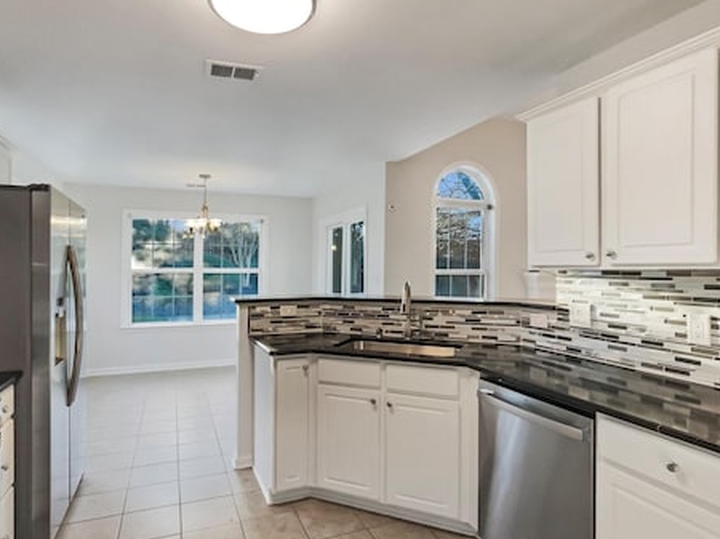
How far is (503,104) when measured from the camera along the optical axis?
10.5 ft

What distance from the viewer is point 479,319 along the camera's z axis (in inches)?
113

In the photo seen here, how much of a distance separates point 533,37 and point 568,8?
24cm

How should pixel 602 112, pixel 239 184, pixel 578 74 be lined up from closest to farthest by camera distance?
pixel 602 112, pixel 578 74, pixel 239 184

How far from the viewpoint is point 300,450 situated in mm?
2575

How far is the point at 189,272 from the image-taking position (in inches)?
257

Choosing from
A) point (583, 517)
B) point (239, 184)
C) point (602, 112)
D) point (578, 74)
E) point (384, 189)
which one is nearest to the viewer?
point (583, 517)

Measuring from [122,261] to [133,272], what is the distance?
21 centimetres

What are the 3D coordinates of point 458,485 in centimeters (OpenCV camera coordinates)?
(50, 111, 225)

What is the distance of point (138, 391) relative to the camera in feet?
16.6

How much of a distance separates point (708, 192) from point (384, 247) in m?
3.32

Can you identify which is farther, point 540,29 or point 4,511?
point 540,29

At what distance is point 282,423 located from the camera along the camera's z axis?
8.37 feet

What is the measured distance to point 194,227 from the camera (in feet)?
18.3

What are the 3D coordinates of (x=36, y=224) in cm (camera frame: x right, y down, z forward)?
(-148, -20, 204)

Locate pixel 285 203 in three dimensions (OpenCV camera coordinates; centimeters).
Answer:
(-116, -97, 710)

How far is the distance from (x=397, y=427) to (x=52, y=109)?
318 cm

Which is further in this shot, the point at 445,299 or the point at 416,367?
the point at 445,299

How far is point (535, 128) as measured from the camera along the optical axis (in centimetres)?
241

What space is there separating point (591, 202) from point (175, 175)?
4.70 m

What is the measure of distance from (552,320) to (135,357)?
5.48 m

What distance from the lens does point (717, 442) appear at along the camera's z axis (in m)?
1.26

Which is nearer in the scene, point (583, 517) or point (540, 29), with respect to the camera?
point (583, 517)
